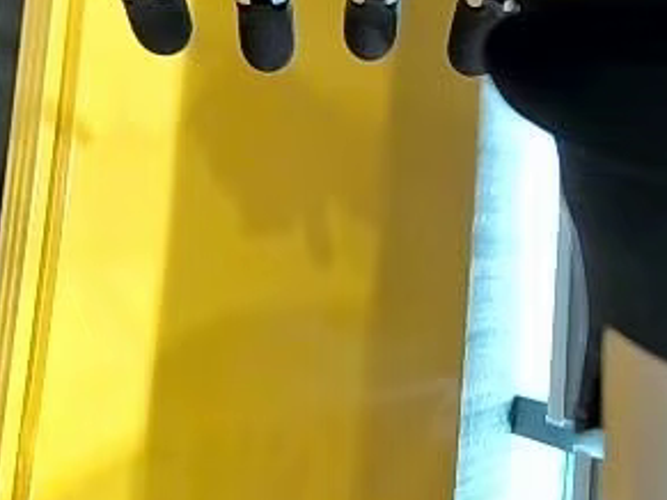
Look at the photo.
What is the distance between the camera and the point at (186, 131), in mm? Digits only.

481

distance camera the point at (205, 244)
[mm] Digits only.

494

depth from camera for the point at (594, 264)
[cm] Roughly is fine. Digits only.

7

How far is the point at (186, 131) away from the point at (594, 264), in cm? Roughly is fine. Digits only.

44

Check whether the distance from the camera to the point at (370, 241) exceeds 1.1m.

No

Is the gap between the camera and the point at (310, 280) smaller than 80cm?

Yes

